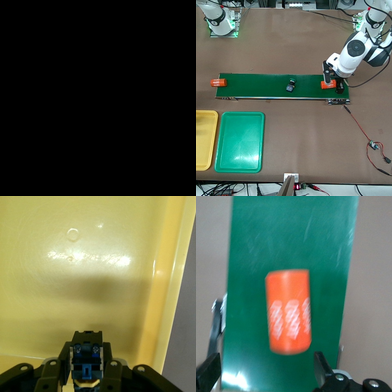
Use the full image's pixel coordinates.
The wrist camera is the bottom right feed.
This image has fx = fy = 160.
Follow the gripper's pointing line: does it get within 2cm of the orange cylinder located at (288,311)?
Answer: nope
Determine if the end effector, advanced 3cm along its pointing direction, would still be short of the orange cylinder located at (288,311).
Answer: nope
